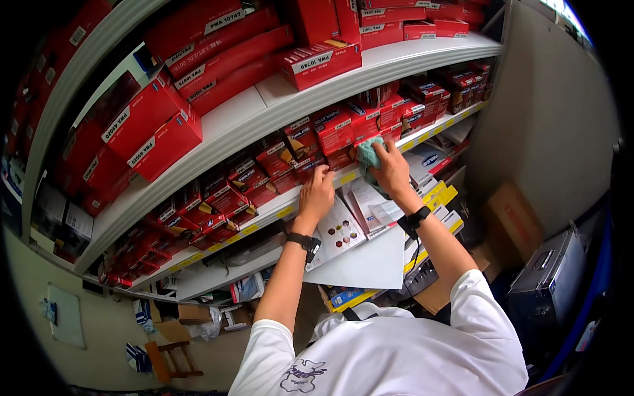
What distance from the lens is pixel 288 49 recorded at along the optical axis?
13.06 inches

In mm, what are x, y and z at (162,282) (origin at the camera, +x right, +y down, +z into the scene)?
(-793, 450, 770)

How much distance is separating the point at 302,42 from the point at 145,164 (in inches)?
14.72

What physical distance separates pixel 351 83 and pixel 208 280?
0.99m

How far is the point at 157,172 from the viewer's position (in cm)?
29.2

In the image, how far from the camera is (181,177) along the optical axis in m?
0.32

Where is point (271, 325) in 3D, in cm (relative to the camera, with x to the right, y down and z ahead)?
(-8.2, 23.6, 32.0)

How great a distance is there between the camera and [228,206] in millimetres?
482

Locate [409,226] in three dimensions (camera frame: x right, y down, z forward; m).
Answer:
(0.222, 0.070, 0.455)

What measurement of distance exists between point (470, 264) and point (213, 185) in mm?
591

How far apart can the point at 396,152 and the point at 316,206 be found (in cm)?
24.0

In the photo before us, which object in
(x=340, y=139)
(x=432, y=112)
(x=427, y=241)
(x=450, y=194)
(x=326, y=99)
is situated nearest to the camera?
(x=326, y=99)

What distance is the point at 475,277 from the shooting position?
0.915 ft

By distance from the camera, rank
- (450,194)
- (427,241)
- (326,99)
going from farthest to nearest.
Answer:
(450,194), (427,241), (326,99)

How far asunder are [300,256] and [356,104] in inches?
15.60

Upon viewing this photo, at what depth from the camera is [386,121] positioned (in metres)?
0.50

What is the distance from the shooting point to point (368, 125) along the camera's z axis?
0.48 m

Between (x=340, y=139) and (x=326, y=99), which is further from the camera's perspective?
(x=340, y=139)

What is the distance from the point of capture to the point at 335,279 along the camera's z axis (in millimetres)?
835

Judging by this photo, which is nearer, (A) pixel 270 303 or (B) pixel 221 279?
(A) pixel 270 303

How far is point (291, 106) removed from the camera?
13.06 inches

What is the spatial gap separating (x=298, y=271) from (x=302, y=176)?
0.25 m

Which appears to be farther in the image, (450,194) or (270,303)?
(450,194)
